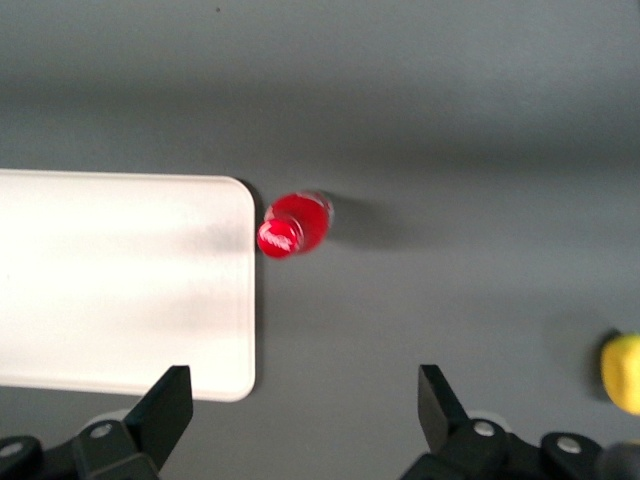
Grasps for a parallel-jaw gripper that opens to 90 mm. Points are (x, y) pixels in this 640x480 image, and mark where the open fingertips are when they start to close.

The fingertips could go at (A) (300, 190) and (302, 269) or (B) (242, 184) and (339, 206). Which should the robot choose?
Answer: A

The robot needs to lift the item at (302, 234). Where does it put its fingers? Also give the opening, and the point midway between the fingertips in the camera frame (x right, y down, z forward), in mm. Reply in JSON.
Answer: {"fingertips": [[263, 195], [315, 252]], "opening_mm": 56, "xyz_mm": [-25, -12, 277]}

